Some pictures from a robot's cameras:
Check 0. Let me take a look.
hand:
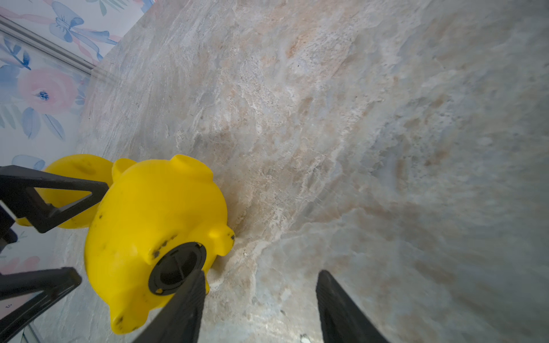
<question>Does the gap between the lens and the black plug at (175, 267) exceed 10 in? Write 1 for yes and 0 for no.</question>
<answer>0</answer>
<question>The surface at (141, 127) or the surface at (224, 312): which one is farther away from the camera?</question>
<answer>The surface at (141, 127).</answer>
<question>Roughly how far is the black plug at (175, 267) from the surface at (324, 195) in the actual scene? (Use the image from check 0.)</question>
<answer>5 in.</answer>
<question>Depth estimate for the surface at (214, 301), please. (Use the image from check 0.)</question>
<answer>8 in.</answer>
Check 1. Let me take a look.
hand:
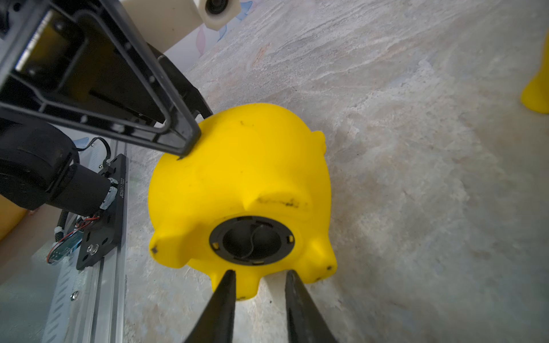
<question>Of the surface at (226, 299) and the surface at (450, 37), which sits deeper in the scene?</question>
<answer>The surface at (450, 37).</answer>
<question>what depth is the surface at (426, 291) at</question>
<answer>4 in.</answer>
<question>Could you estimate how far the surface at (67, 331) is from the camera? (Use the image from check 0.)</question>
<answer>14 in.</answer>
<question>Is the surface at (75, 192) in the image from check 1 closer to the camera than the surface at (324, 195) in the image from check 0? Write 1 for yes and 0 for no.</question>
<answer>0</answer>
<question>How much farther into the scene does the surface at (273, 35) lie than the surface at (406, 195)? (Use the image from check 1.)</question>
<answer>8 in.</answer>
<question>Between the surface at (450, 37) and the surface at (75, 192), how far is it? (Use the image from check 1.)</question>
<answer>18 in.</answer>
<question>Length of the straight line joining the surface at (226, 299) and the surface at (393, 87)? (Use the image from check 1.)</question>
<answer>8 in.</answer>
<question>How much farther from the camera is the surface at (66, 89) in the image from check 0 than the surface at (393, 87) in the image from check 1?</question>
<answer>18 in.</answer>
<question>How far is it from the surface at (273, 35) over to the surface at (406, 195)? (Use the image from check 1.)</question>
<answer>13 in.</answer>
